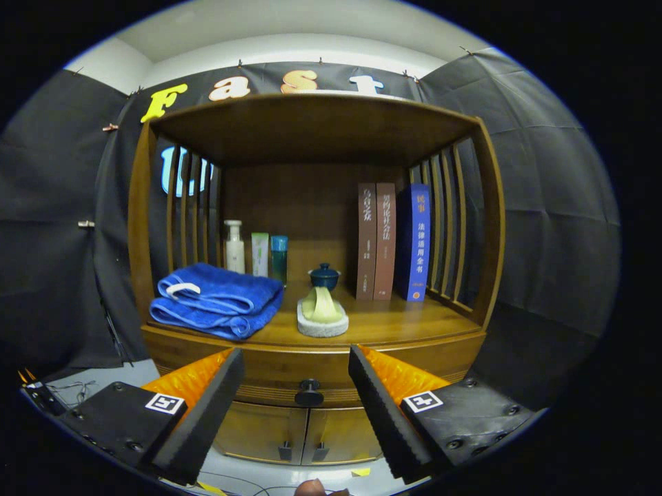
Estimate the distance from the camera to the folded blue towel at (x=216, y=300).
Depth: 28.4 centimeters.
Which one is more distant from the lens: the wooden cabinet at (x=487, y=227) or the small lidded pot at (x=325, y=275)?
The small lidded pot lies farther out.
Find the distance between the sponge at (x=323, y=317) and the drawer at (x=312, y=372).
About 8.8 centimeters.
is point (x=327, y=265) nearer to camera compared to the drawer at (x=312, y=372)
no
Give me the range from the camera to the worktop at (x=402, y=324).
Close to 32.5 centimeters.
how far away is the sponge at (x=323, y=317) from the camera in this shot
Roughly 28.7 centimeters.
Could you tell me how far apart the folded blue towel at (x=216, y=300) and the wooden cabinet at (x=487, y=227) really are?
Approximately 42.3 centimeters.
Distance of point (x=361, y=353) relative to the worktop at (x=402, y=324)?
The distance is about 22.8 centimeters.
